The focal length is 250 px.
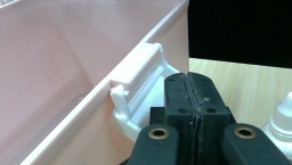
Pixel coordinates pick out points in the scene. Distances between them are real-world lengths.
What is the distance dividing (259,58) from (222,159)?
30.28 inches

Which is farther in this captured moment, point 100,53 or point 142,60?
point 100,53

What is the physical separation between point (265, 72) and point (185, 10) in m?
0.18

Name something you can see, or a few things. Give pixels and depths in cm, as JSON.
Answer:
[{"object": "upright dropper bottle", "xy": [289, 128], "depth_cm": 14.6}]

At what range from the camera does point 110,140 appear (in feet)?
0.30

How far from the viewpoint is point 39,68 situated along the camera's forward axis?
25.3cm

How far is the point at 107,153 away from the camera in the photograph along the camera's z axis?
0.303 ft

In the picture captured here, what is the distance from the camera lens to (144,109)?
3.51 inches

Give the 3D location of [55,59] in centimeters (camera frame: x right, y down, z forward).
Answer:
(-9.4, -2.4, 26.7)

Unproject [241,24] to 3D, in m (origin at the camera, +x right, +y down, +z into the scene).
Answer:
(0.288, -0.176, 0.723)

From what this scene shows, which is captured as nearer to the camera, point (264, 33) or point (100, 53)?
point (100, 53)

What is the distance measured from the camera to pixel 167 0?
0.641 feet

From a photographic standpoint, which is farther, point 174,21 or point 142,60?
point 174,21

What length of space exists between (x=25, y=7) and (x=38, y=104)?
3.67 inches

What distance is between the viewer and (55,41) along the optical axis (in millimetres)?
263

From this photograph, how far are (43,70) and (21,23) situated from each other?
0.05 metres

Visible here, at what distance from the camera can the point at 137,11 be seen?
215mm

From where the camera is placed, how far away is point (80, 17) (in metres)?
0.25
